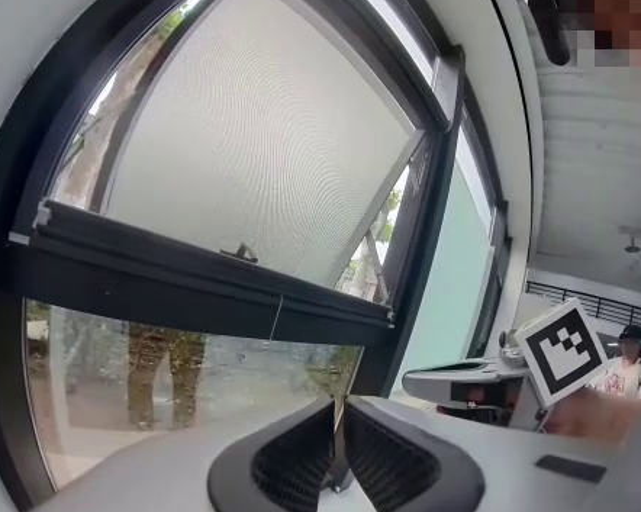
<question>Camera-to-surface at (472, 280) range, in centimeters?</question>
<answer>155.6</answer>
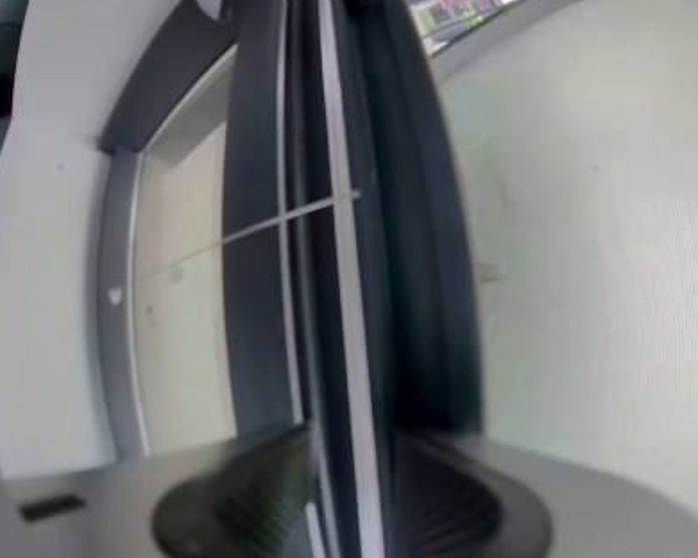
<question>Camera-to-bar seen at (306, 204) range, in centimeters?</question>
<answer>14.6</answer>
